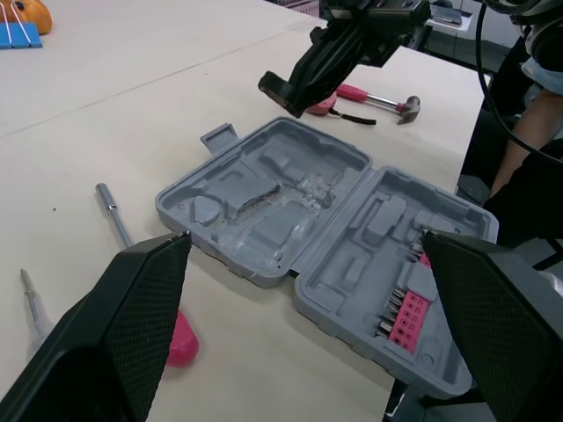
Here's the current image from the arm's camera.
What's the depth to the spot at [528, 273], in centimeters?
Estimated at 6.7 cm.
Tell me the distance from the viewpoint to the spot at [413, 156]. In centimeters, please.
Estimated at 43.0 cm.
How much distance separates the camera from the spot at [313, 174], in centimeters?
The camera is 35.1 cm from the spot at [313, 174].
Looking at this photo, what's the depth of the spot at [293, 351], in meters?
It's roughly 0.223 m from the lens.
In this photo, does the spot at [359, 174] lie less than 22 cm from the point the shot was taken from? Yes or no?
No.
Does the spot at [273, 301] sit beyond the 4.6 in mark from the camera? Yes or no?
Yes.
